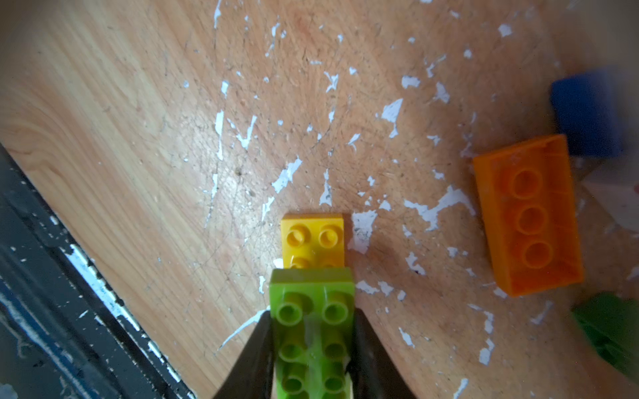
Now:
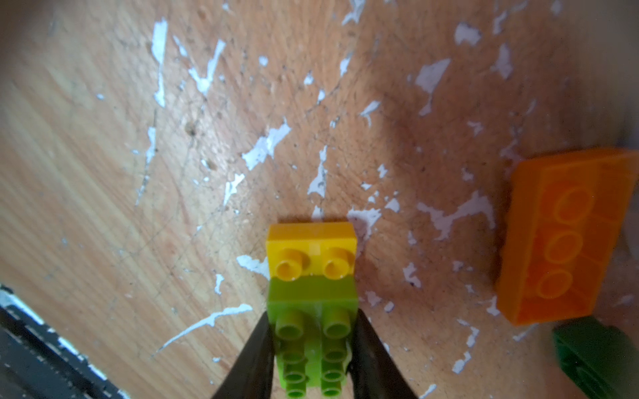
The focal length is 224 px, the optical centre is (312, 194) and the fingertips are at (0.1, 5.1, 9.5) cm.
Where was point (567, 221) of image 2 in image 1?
[525, 197]
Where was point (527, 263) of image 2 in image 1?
[502, 237]
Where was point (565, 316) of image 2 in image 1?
[560, 284]
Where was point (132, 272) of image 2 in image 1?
[201, 280]
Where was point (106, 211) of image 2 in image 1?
[185, 234]
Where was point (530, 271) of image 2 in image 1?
[508, 244]
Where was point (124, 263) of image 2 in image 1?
[196, 273]
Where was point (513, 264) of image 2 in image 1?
[493, 240]
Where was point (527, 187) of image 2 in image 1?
[482, 175]
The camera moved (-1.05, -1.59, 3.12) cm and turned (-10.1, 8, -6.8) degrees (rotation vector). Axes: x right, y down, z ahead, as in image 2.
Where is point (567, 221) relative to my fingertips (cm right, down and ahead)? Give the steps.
Match in image 1: (525, 197)
Lens distortion: small
With the camera's turn undone = (525, 197) rotated by (10.1, -8, 6.8) degrees = (473, 180)
Disparity in x = 473 - 567 = -94 px
Pixels from centre = 473 - 312 = 161 px
Depth = (focal length · move right - pixels from centre · move ahead) / disparity = (224 · (-1.05) - 161 · 3.12) / (-94) = (-235.2 - 502.32) / (-94) = -737.52 / (-94) = 7.8 cm
Right of the camera = (x - centre x) · depth / focal length = (567 - 312) · 7.8 / 224 = 8.9 cm
Down from the camera = (y - centre y) · depth / focal length = (221 - 194) · 7.8 / 224 = 0.9 cm
Offset = (right, down, depth) - fingertips = (8.9, 0.9, 7.8) - (0.1, 5.1, 9.5) = (8.8, -4.2, -1.7) cm
Between the fingers? no
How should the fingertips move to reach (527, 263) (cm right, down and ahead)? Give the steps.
Match in image 1: (502, 237)
Lens distortion: small
With the camera's turn undone = (502, 237) rotated by (10.1, -8, 6.8) degrees = (447, 213)
Disparity in x = 447 - 527 = -80 px
Pixels from centre = 447 - 312 = 135 px
Depth = (focal length · move right - pixels from centre · move ahead) / disparity = (224 · (-1.05) - 135 · 3.12) / (-80) = (-235.2 - 421.2) / (-80) = -656.4 / (-80) = 8.2 cm
Right of the camera = (x - centre x) · depth / focal length = (527 - 312) · 8.2 / 224 = 7.9 cm
Down from the camera = (y - centre y) · depth / focal length = (263 - 194) · 8.2 / 224 = 2.5 cm
Offset = (right, down, depth) - fingertips = (7.9, 2.5, 8.2) - (0.1, 5.1, 9.5) = (7.8, -2.6, -1.3) cm
Between the fingers? no
